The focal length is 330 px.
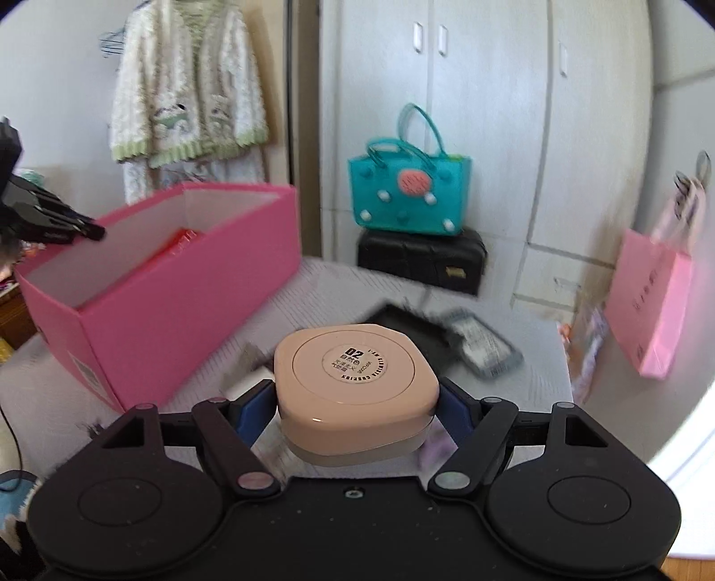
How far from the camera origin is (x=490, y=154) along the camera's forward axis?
841mm

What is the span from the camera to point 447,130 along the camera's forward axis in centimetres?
85.0

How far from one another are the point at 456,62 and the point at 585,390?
43.10 inches

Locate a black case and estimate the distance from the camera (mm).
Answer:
(420, 259), 857 mm

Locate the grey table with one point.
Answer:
(527, 393)

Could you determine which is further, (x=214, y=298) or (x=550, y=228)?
(x=550, y=228)

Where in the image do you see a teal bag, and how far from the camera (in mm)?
(409, 197), 828 mm

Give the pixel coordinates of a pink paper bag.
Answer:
(653, 309)

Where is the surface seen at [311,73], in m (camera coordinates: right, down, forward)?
(-0.162, -0.933, 1.068)

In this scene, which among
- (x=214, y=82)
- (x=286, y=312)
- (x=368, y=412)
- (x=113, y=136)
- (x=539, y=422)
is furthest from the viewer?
(x=214, y=82)

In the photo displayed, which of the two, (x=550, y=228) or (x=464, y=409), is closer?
(x=464, y=409)

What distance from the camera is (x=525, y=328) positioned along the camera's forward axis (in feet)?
1.081

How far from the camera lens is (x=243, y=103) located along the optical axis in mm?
963

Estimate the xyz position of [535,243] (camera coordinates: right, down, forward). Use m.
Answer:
(0.576, -0.209, 0.923)

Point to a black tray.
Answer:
[402,324]

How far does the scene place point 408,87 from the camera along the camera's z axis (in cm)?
81.8

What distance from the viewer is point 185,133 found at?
853mm

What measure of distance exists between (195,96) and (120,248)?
797 millimetres

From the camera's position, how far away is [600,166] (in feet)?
2.338

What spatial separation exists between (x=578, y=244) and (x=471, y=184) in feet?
1.305

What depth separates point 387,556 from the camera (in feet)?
0.131

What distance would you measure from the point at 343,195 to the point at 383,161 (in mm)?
308

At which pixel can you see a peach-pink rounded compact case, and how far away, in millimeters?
(355,378), 119 millimeters
